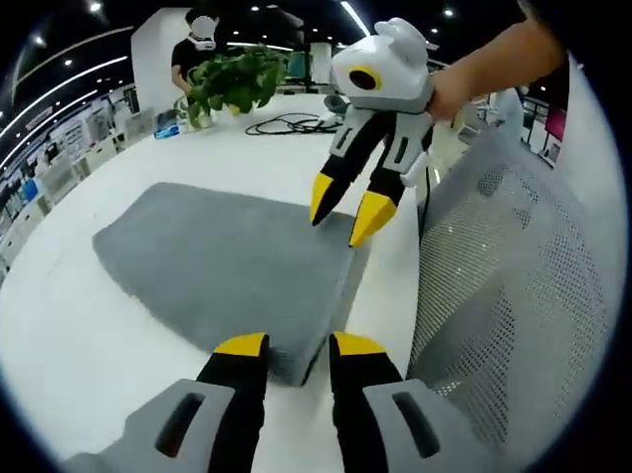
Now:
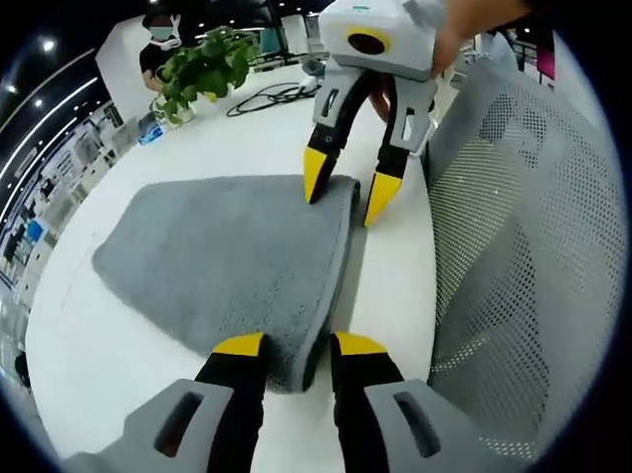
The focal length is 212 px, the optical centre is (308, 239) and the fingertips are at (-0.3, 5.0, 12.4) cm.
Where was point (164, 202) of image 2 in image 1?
[177, 202]
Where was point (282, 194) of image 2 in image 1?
[292, 221]
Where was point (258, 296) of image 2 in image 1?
[263, 306]
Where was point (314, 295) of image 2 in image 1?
[316, 311]
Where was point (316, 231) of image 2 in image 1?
[323, 259]
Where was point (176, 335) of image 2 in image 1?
[177, 330]
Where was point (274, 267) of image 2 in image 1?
[280, 284]
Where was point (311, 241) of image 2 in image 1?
[316, 267]
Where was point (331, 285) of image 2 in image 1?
[333, 306]
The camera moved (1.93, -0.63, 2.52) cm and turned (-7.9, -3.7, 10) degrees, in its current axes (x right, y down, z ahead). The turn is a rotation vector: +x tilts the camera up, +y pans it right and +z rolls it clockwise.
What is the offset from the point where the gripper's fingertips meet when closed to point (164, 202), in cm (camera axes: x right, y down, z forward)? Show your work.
Match in image 1: (177, 202)
Lens distortion: too large to triangulate
Depth by eye ≈ 22.5 cm
Right of the camera ≈ -18.5 cm
Down from the camera ≈ -4.8 cm
From the fingertips = (right, down, depth) - fingertips = (-18.5, -4.8, 22.5) - (-0.3, 5.0, 12.4) = (-18.2, -9.8, 10.1) cm
If I closed now, would that point be between the fingertips? no
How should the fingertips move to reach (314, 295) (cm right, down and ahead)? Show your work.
Match in image 1: (316, 311)
Lens distortion: small
Corrected for the turn = (316, 311) rotated by (7.9, 3.7, -10) degrees = (339, 277)
Disparity in x = 339 - 314 = 25 px
Pixels from centre = 339 - 308 = 31 px
Depth = (focal length × move right - pixels from centre × move ahead) / disparity = (212 × 1.93 - 31 × 2.52) / 25 = (409.16 - 78.12) / 25 = 331.04 / 25 = 13.2 cm
Right of the camera = (x - centre x) × depth / focal length = (314 - 308) × 13.2 / 212 = 0.4 cm
Down from the camera = (y - centre y) × depth / focal length = (295 - 239) × 13.2 / 212 = 3.5 cm
From the fingertips = (right, down, depth) - fingertips = (0.4, 3.5, 13.2) - (-0.3, 5.0, 12.4) = (0.7, -1.5, 0.8) cm
If I closed now, would that point be between the fingertips? maybe
